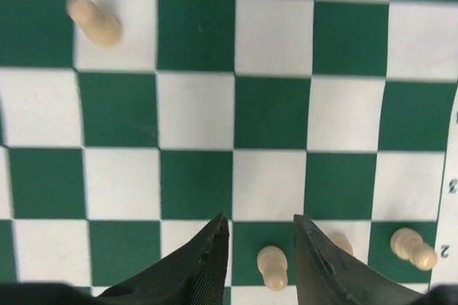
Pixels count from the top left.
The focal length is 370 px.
Quick one: depth of the pawn near <271, 257>?
roughly 19.1 centimeters
Give the horizontal offset in the image from the fingertips to the pawn near <271, 257>.
0.5 centimeters to the right
Measure how far the board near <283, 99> is from the gripper's fingertips.
roughly 6.7 centimeters
